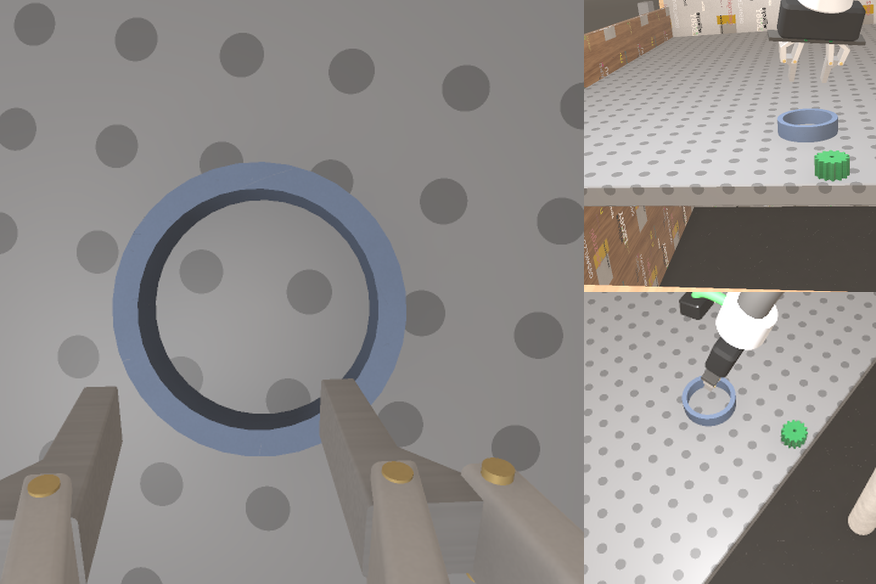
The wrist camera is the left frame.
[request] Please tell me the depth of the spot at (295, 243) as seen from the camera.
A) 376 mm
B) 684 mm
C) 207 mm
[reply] C)
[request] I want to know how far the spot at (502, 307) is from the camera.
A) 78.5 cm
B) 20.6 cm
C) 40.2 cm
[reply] B)
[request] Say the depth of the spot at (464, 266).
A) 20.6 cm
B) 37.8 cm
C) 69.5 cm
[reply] A)
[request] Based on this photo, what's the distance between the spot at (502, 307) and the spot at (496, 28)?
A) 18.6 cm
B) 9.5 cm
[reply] B)
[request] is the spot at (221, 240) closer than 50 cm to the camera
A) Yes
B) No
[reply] A)
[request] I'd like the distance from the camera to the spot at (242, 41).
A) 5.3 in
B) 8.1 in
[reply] B)
